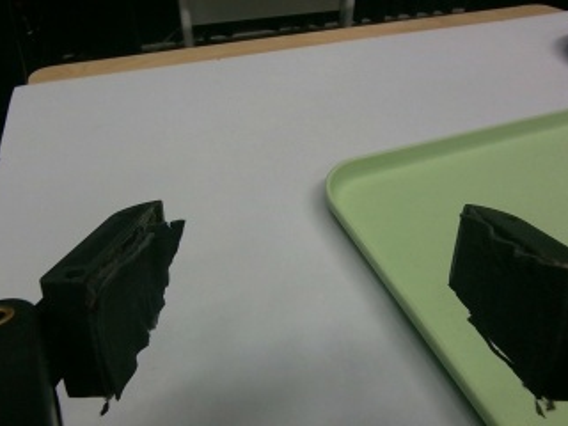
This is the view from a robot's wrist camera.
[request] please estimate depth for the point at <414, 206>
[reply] 0.250 meters.
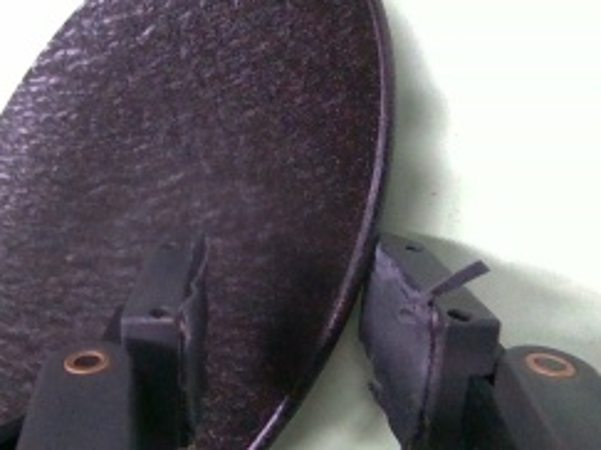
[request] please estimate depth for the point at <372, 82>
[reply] 0.102 meters.
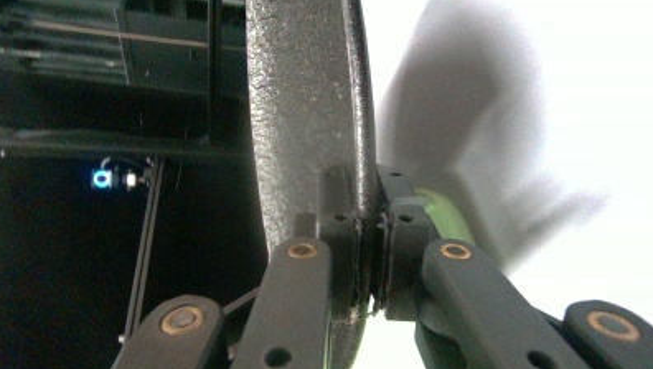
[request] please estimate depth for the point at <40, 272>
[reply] 1.212 meters.
